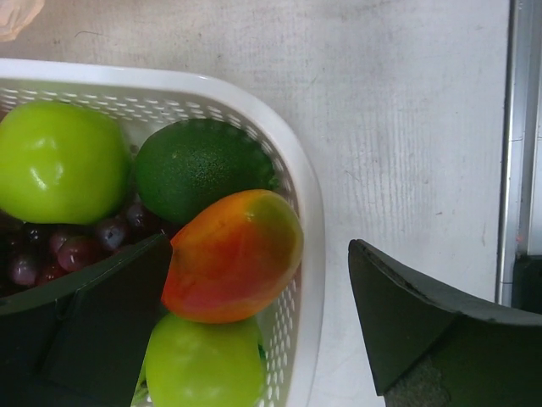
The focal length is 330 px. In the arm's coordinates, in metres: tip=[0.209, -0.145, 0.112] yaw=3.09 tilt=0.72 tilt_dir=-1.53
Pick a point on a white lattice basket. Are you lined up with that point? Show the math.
White lattice basket: pixel (306, 220)
Where the gripper would land if it went straight down: (258, 245)
Error right in the picture: about 0.023 m
Error up in the picture: about 0.009 m
Picture right, in the arm's axes = (cos(yaw), sin(yaw)) = (cos(3.09), sin(3.09)) = (-0.999, 0.052)
Picture up, in the arm's axes = (-sin(yaw), cos(yaw)) = (-0.052, -0.999)
Move = error right * picture right + error up * picture up = 0.023 * (-0.999, 0.052) + 0.009 * (-0.052, -0.999) = (-0.023, -0.008) m
Goal = tip + move = (0.209, -0.145) + (-0.023, -0.008) = (0.186, -0.153) m
Distance to move = sqrt((-0.023)^2 + (-0.008)^2) = 0.024 m
Lined up (within 0.02 m)? 0.024 >= 0.02, so no
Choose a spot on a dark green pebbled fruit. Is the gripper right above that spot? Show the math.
Dark green pebbled fruit: pixel (198, 165)
Where the gripper would land if it went straight down: (258, 245)
Error right in the picture: about -0.036 m
Error up in the picture: about 0.033 m
Picture right, in the arm's axes = (cos(yaw), sin(yaw)) = (cos(3.09), sin(3.09)) = (-0.999, 0.052)
Picture up, in the arm's axes = (-sin(yaw), cos(yaw)) = (-0.052, -0.999)
Move = error right * picture right + error up * picture up = -0.036 * (-0.999, 0.052) + 0.033 * (-0.052, -0.999) = (0.034, -0.035) m
Goal = tip + move = (0.209, -0.145) + (0.034, -0.035) = (0.243, -0.180) m
Distance to move = sqrt(0.034^2 + (-0.035)^2) = 0.049 m
Lined up (within 0.02 m)? 0.049 >= 0.02, so no
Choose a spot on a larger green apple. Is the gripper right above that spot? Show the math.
Larger green apple: pixel (59, 161)
Where the gripper would land if it went straight down: (258, 245)
Error right in the picture: about -0.110 m
Error up in the picture: about 0.035 m
Picture right, in the arm's axes = (cos(yaw), sin(yaw)) = (cos(3.09), sin(3.09)) = (-0.999, 0.052)
Picture up, in the arm's axes = (-sin(yaw), cos(yaw)) = (-0.052, -0.999)
Move = error right * picture right + error up * picture up = -0.110 * (-0.999, 0.052) + 0.035 * (-0.052, -0.999) = (0.108, -0.041) m
Goal = tip + move = (0.209, -0.145) + (0.108, -0.041) = (0.317, -0.186) m
Distance to move = sqrt(0.108^2 + (-0.041)^2) = 0.116 m
Lined up (within 0.02 m)? 0.116 >= 0.02, so no
